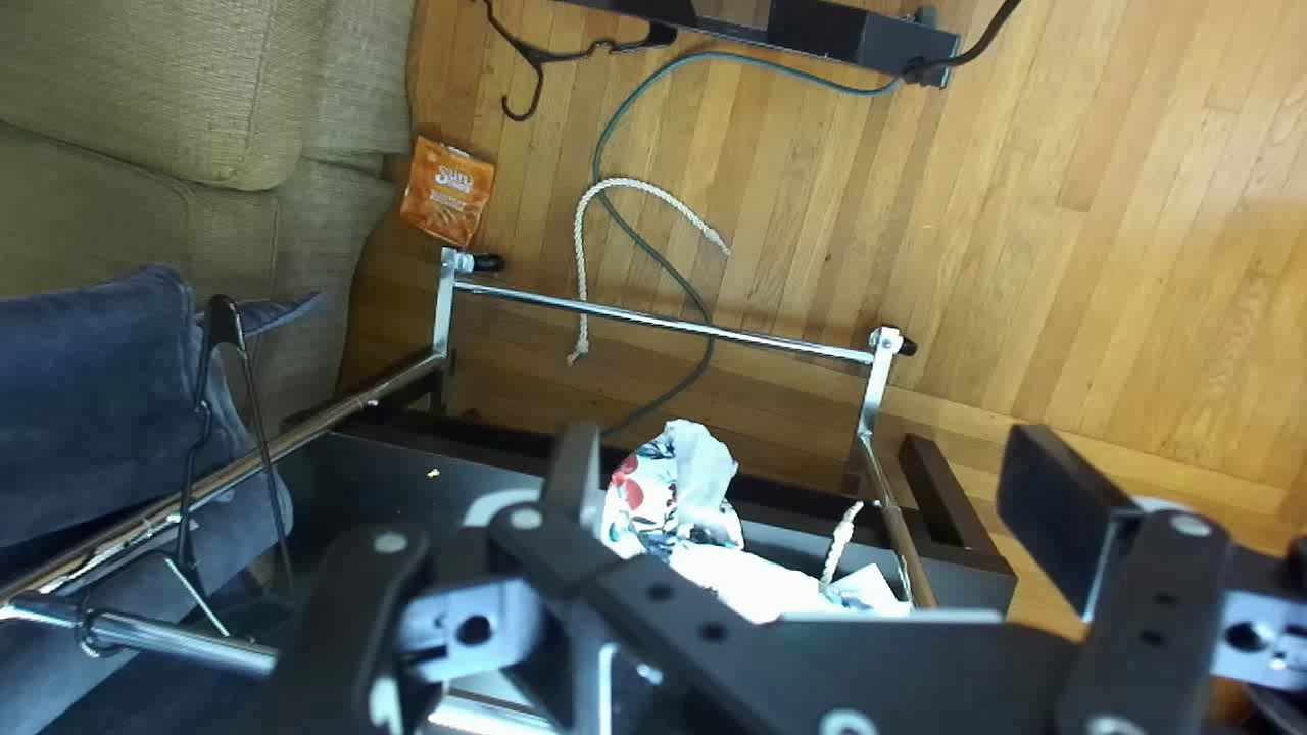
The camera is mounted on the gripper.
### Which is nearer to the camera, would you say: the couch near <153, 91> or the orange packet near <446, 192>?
couch

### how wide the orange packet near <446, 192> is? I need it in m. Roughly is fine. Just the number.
0.14

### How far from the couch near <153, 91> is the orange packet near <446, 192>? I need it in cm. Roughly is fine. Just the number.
49

